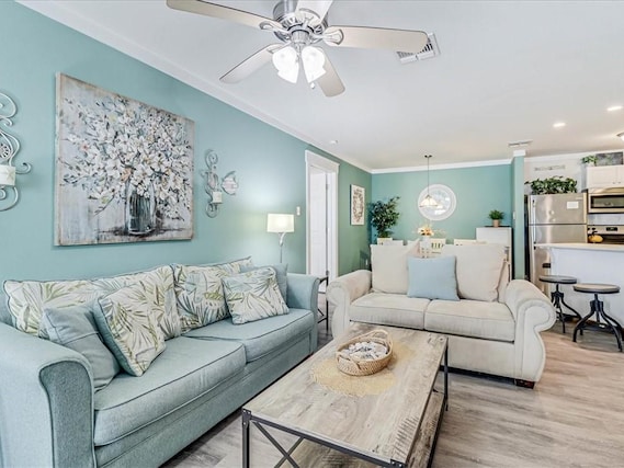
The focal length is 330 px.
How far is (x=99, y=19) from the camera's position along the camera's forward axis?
2.06 m

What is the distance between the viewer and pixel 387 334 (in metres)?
1.99

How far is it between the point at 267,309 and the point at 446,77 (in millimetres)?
2491

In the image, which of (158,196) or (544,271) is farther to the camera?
(544,271)

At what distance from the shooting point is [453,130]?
4.45 meters

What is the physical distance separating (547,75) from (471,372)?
2.62 meters

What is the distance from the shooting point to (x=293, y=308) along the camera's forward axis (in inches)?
117

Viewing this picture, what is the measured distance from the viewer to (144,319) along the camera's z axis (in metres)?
1.76

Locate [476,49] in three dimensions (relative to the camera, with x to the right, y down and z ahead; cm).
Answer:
(121, -136, 242)

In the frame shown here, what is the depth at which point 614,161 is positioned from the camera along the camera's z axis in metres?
5.50

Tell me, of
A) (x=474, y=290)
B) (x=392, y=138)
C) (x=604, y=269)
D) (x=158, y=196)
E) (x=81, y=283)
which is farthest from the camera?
(x=392, y=138)

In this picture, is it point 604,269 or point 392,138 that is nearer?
point 604,269

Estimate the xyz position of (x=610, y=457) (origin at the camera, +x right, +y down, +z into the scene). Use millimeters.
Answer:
(1537, 1153, 1692)

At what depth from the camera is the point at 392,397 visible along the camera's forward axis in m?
1.37

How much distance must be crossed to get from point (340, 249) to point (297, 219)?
5.63 ft

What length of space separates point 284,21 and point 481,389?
2.73 metres

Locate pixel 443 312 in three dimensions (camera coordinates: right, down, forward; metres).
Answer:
(1.07, 0.64, 2.67)

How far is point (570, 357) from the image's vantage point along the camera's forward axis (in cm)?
298

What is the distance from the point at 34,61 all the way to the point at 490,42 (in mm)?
2900

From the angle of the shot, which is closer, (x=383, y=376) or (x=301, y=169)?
(x=383, y=376)

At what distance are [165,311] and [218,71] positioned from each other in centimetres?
197

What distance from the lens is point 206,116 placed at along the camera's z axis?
300 centimetres

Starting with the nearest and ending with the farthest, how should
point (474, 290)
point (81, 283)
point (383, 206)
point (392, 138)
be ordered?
1. point (81, 283)
2. point (474, 290)
3. point (392, 138)
4. point (383, 206)
